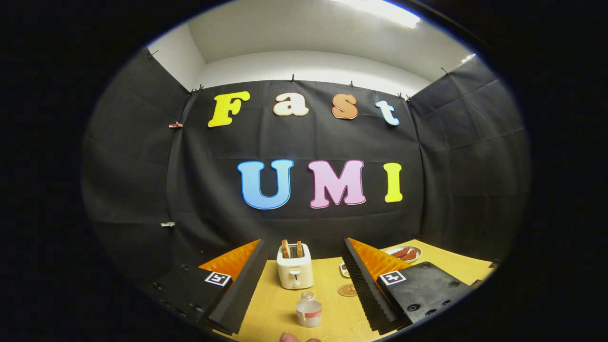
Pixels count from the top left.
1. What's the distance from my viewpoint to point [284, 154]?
I'd say 84.8 cm.
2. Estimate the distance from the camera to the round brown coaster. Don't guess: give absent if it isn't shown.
The depth is 37.8 cm.
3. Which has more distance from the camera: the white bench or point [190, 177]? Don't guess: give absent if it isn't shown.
absent
